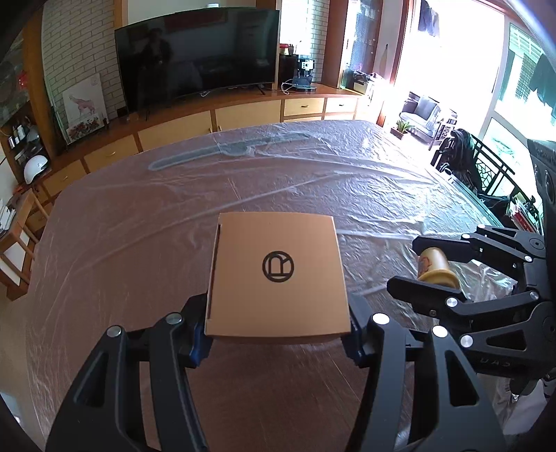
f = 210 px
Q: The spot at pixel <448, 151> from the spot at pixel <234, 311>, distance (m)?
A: ~1.965m
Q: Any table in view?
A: yes
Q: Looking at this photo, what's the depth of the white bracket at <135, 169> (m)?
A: The camera can't see the white bracket from here.
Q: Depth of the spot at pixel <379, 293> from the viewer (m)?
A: Somewhere near 0.163m.
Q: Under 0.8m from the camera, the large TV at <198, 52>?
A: no
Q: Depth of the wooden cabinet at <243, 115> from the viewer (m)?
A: That's 1.452m.
